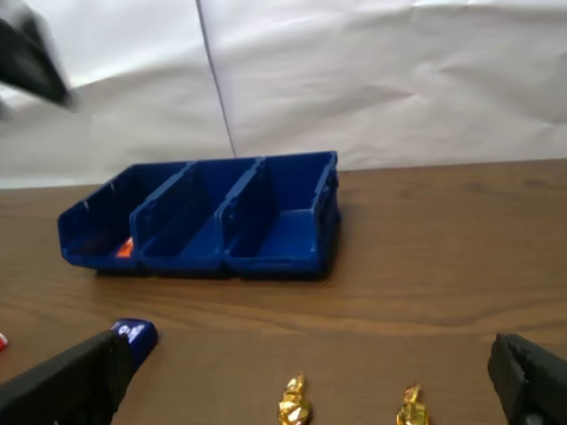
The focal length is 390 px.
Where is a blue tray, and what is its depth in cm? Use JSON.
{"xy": [217, 216], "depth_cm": 39.0}
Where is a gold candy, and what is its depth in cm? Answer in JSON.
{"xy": [409, 407], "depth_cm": 25.3}
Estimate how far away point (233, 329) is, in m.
0.353
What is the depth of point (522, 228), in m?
0.423
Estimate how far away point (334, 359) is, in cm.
30.9
